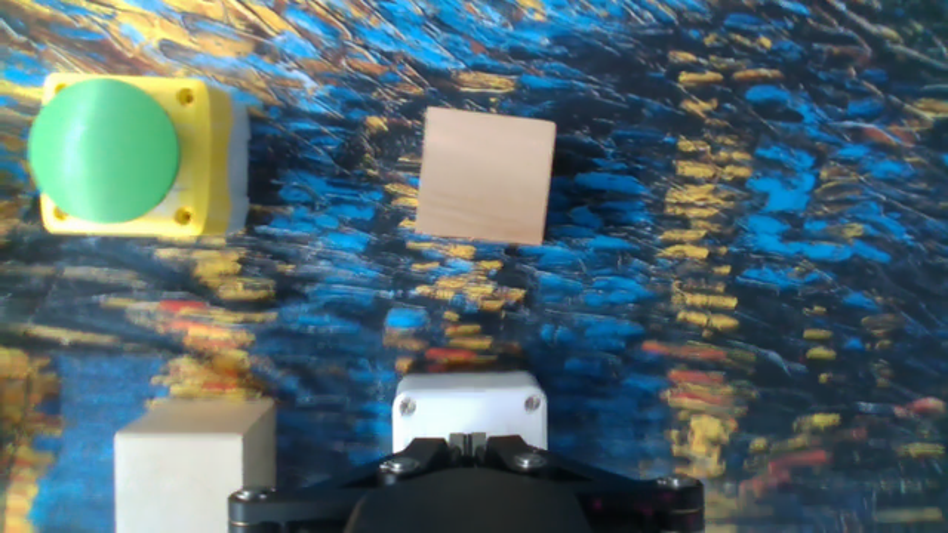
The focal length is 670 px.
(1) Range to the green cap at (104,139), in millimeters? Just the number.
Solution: 275
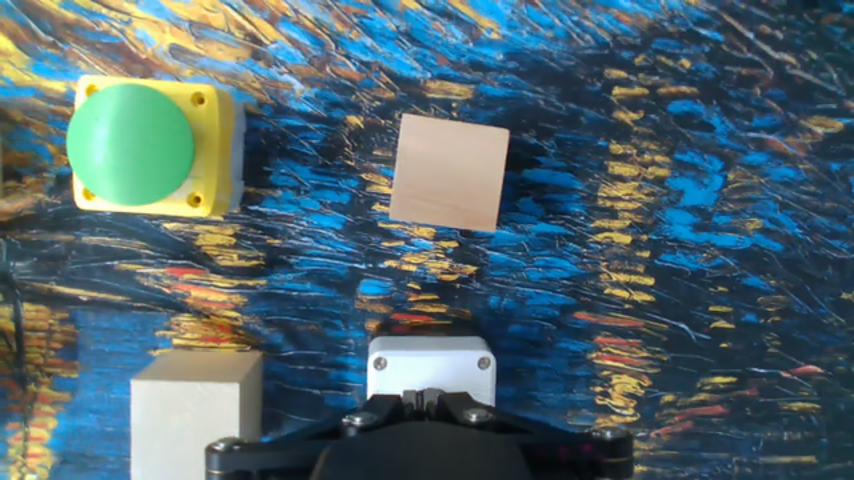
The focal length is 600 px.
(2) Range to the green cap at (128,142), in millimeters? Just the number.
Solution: 293
